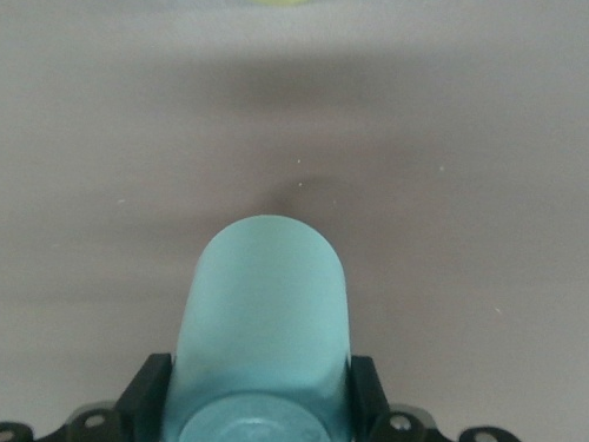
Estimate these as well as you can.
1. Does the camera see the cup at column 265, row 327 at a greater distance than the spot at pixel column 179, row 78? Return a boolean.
false
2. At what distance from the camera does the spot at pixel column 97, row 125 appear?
272 mm
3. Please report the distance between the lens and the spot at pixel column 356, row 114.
271 mm
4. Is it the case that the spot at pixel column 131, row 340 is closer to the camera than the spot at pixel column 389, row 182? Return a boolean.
false
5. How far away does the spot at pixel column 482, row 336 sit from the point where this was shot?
336 mm
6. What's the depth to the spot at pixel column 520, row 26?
251 mm
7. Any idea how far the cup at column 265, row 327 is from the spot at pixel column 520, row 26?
226 mm
